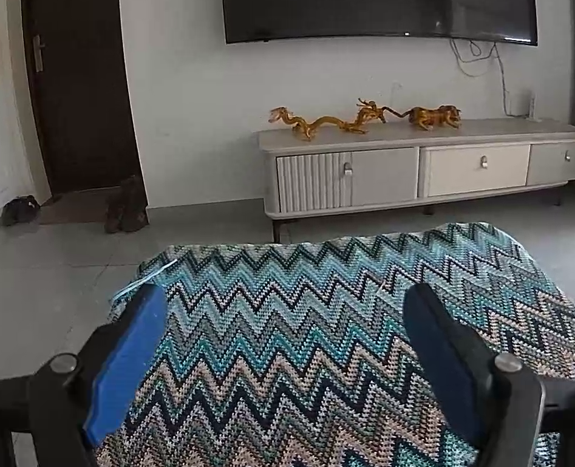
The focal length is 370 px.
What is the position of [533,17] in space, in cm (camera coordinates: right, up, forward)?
(127.7, 105.6, 136.1)

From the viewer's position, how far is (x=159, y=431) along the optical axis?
0.973 ft

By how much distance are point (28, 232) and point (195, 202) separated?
1071mm

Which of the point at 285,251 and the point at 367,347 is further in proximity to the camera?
the point at 285,251

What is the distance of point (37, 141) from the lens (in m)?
2.094

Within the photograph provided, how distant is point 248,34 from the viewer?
136.4 centimetres

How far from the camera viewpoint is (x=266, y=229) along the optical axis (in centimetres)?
164.4

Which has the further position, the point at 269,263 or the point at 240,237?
the point at 240,237

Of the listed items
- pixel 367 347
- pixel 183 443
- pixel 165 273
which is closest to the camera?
pixel 183 443

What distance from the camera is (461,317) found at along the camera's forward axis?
40.6cm

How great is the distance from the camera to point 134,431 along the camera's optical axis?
0.294 meters

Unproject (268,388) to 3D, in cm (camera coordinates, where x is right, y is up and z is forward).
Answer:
(-1.8, -15.4, 34.6)

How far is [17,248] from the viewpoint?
5.307ft

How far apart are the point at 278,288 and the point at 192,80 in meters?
1.297

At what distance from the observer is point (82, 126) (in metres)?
2.094

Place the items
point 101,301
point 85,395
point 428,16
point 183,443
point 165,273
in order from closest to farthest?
point 85,395 < point 183,443 < point 165,273 < point 101,301 < point 428,16

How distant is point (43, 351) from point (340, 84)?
1570 mm

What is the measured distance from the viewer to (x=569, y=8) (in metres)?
1.389

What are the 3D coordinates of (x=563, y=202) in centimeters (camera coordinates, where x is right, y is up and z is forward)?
(151.7, 11.8, 163.9)

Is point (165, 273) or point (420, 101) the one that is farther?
point (420, 101)

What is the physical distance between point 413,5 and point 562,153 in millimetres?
1048

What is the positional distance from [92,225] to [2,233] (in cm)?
66.5

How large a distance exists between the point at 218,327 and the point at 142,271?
7.00 inches
